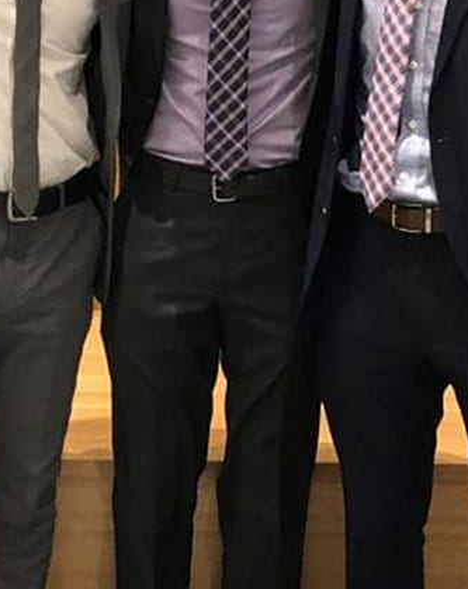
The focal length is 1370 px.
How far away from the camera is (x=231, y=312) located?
222 centimetres

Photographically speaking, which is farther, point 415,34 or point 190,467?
point 190,467

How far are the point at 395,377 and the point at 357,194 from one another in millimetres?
283

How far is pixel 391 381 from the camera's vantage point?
6.89 feet

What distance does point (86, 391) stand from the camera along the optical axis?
283cm

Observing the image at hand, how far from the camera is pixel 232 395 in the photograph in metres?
2.30

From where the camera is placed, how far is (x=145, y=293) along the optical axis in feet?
7.24

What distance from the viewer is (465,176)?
1932 millimetres

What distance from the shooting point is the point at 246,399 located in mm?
2274

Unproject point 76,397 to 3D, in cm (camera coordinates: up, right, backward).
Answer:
(-21, -32, -280)

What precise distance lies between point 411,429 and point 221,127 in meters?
0.55

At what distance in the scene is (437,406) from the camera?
2.17 metres

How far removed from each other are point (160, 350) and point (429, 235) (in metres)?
0.50

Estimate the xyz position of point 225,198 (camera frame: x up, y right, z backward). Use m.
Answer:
(0.15, -0.01, -2.16)

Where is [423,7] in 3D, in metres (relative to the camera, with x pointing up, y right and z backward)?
(0.41, 0.27, -1.97)

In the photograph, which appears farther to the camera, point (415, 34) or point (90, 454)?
point (90, 454)

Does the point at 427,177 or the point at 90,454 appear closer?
the point at 427,177

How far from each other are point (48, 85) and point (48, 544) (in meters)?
0.80

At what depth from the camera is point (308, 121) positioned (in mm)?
2213

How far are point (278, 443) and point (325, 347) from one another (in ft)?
0.77

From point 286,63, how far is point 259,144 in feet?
0.44
